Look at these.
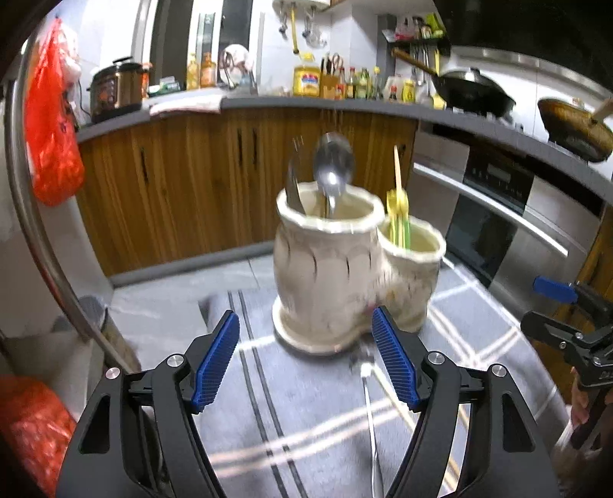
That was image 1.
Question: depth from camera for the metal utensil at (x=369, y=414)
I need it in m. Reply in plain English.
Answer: It's about 0.180 metres away.

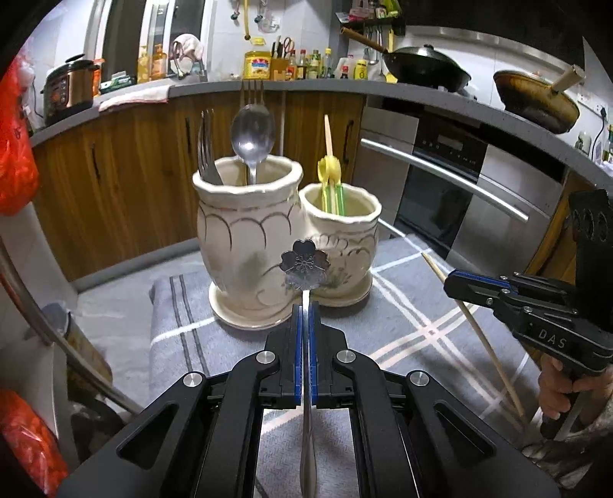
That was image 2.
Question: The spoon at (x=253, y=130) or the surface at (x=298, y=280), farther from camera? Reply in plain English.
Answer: The spoon at (x=253, y=130), I'd say.

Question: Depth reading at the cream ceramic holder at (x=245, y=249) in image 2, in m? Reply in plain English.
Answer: 0.162 metres from the camera.

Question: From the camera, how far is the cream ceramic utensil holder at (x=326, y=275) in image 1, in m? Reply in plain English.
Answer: Depth: 0.171 metres.

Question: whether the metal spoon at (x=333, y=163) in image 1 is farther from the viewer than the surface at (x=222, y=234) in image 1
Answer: no

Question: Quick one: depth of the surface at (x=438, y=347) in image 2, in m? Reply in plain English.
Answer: Around 0.224 metres.

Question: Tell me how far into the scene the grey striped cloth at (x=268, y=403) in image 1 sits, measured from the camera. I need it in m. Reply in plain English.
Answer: Close to 0.187 metres.

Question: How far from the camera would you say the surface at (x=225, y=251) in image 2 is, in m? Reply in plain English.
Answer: About 0.163 metres from the camera.

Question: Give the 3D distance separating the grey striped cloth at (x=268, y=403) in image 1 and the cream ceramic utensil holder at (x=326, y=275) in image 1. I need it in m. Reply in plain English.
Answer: Estimated: 0.134 metres.

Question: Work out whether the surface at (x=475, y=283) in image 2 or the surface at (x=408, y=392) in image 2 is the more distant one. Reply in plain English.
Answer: The surface at (x=475, y=283) in image 2 is further away.

